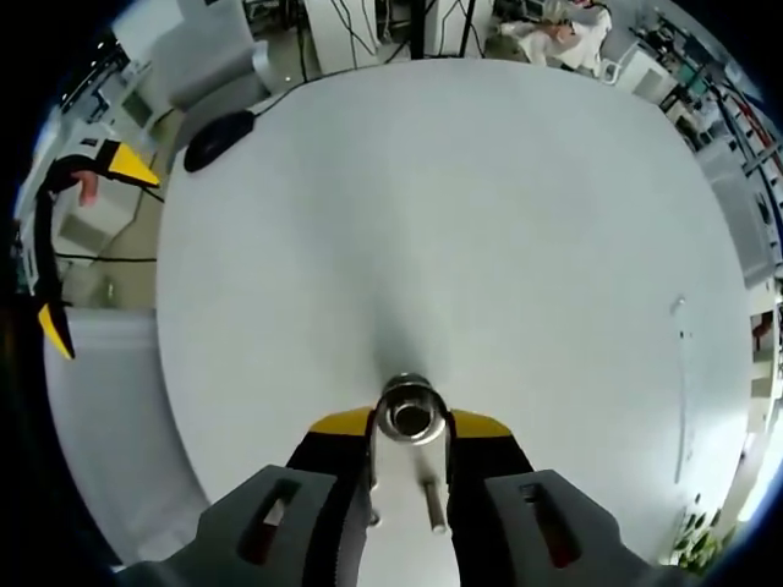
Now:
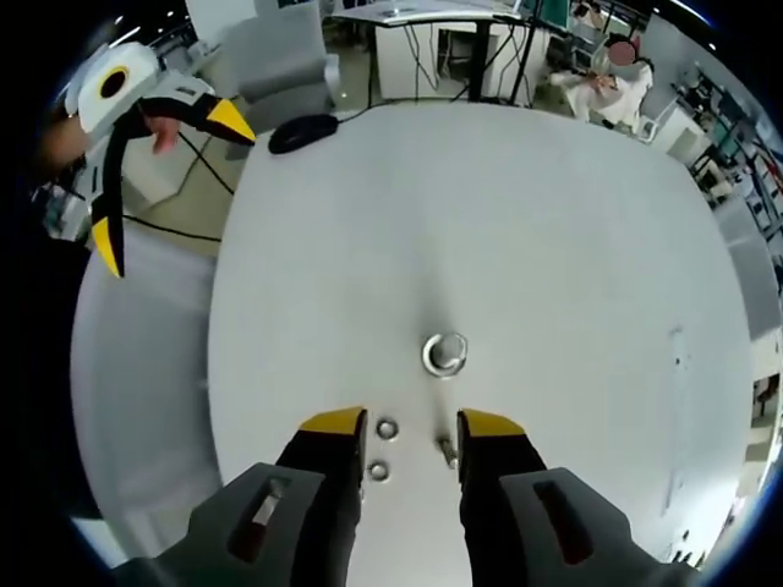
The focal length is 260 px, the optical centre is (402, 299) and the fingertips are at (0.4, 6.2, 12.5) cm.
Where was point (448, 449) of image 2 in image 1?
[433, 492]
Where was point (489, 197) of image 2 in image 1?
[447, 173]
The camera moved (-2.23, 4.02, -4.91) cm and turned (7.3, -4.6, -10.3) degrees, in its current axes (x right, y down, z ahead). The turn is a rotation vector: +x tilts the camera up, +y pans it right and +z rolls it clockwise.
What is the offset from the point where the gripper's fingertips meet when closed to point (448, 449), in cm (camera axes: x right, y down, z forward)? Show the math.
Same point in image 1: (433, 492)
Lens distortion: too large to triangulate
Depth ≈ 17.8 cm
Right of the camera ≈ 3.6 cm
Down from the camera ≈ 11.8 cm
From the fingertips = (right, down, depth) - fingertips = (3.6, 11.8, 17.8) - (0.4, 6.2, 12.5) = (3.2, 5.6, 5.3) cm
If I closed now, would that point be between the fingertips? no
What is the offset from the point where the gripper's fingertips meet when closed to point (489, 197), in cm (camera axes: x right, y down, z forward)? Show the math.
Same point in image 1: (447, 173)
Lens distortion: small
Corrected for the turn = (447, 173) rotated by (-7.3, 4.6, 10.3) degrees = (484, 221)
Shift in y = 221 - 197 = 24 px
Pixels from centre = 221 - 299 = -78 px
Depth = (focal length · move down - pixels from centre · move ahead) / shift = (260 · 4.02 - (-78) · (-4.91)) / 24 = (1045.2 - 382.98) / 24 = 662.22 / 24 = 27.6 cm
Right of the camera ≈ 10.3 cm
Down from the camera ≈ -12.0 cm
From the fingertips = (right, down, depth) - fingertips = (10.3, -12.0, 27.6) - (0.4, 6.2, 12.5) = (9.9, -18.2, 15.1) cm
If I closed now, would that point be between the fingertips? no
